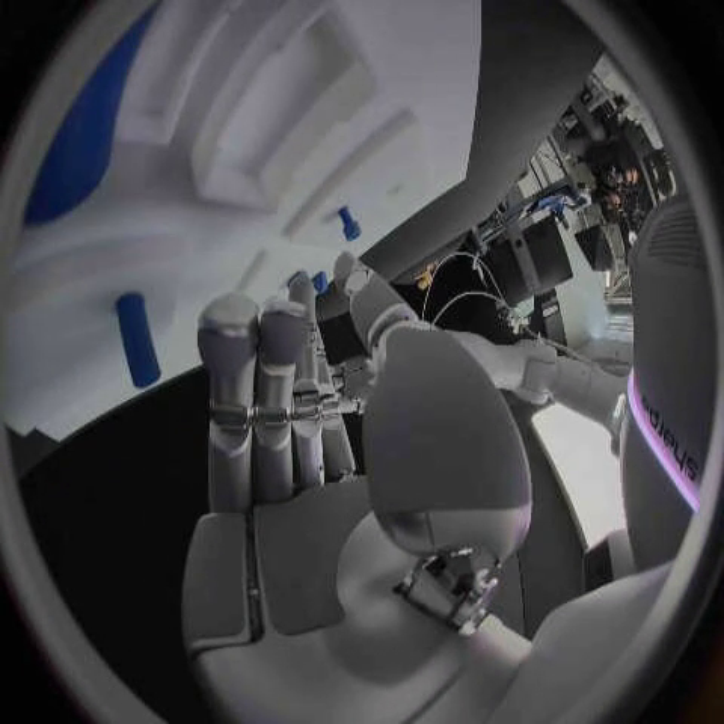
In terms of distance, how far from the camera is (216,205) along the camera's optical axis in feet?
0.24

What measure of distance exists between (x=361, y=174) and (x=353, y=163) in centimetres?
1.2

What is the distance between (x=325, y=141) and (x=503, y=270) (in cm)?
123.4

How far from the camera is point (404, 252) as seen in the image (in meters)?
0.41

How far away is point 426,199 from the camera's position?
20.0 centimetres

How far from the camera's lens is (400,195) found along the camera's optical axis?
0.542 feet

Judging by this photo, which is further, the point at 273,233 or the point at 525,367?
the point at 525,367

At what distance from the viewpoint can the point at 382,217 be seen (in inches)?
7.66

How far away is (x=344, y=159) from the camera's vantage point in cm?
9.5

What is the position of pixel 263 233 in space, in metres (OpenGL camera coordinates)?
(-0.063, 0.069, -0.116)

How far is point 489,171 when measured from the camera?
18.6 centimetres

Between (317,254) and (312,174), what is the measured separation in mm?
97

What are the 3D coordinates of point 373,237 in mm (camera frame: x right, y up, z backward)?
(20, 125, -236)

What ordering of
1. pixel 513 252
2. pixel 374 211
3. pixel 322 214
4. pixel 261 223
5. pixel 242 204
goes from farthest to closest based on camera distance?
1. pixel 513 252
2. pixel 374 211
3. pixel 322 214
4. pixel 261 223
5. pixel 242 204

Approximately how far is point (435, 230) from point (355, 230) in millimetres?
298

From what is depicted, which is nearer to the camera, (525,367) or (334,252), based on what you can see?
(334,252)

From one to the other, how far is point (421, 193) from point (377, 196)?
0.07 meters

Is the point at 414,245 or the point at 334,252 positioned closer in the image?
the point at 334,252

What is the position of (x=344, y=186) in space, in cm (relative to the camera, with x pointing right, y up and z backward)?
(-0.9, 9.5, -11.7)

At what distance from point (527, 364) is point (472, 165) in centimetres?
35.5

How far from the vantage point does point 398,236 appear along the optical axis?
29.4 centimetres

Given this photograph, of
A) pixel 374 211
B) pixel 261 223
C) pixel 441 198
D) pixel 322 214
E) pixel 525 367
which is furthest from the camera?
pixel 525 367

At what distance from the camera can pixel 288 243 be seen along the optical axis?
14.6 centimetres
